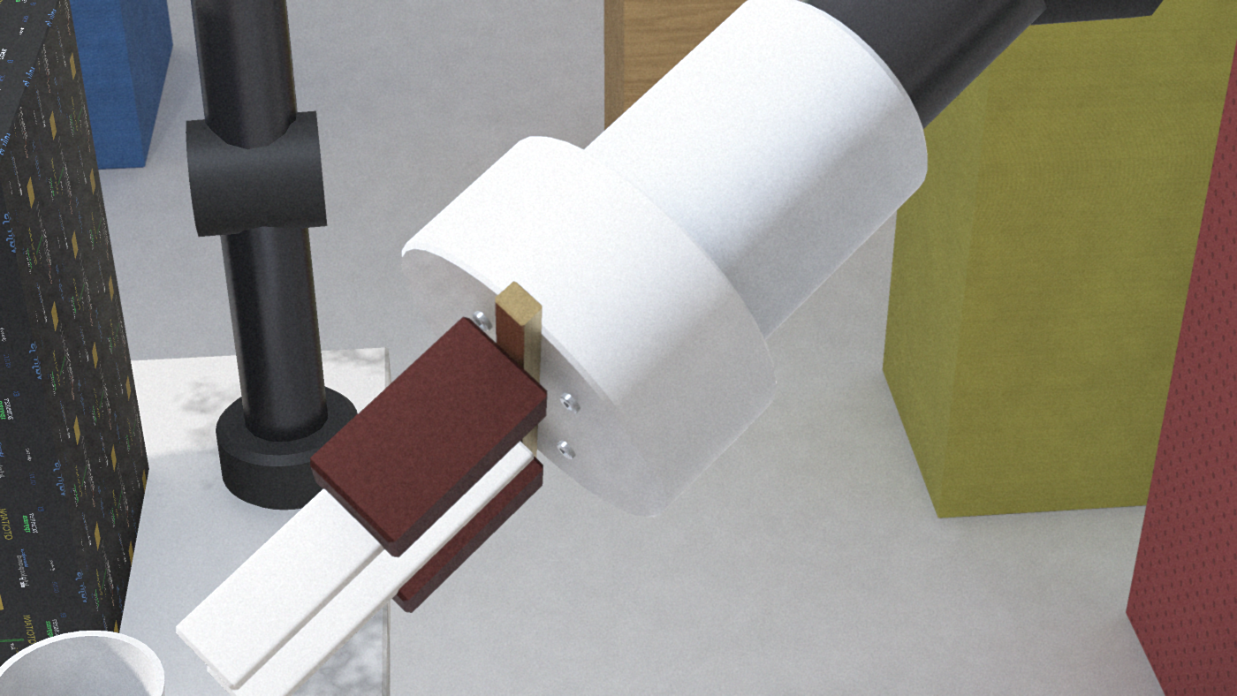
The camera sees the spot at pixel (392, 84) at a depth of 3.25 meters.
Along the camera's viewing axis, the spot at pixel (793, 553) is 2.21 meters out.
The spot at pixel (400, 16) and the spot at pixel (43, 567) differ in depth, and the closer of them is the spot at pixel (43, 567).
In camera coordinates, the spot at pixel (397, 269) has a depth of 2.74 meters.
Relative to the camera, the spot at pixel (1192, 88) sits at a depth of 1.98 meters.
